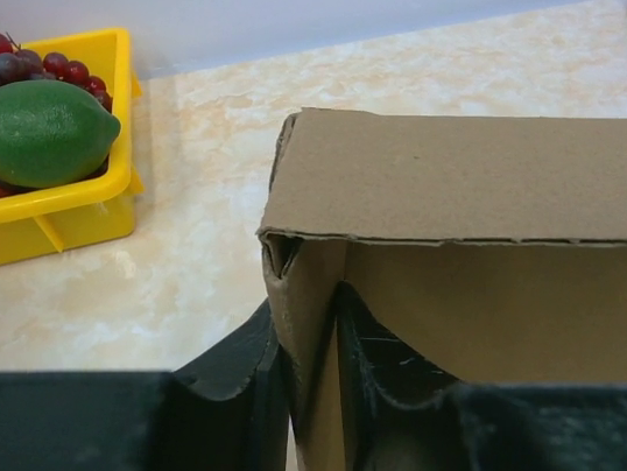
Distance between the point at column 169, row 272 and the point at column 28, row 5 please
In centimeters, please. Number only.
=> 32.8
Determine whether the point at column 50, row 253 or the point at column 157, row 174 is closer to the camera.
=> point at column 50, row 253
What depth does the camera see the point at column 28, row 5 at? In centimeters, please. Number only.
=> 43.6
